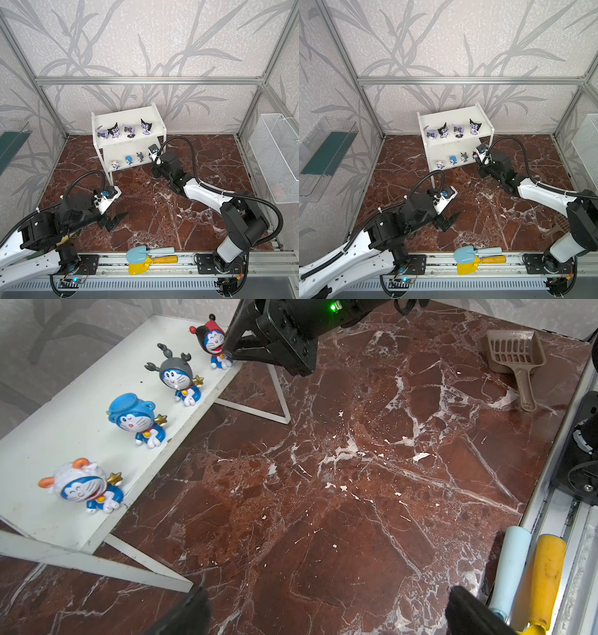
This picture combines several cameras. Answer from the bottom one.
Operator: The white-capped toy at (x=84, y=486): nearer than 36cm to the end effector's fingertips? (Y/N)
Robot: Y
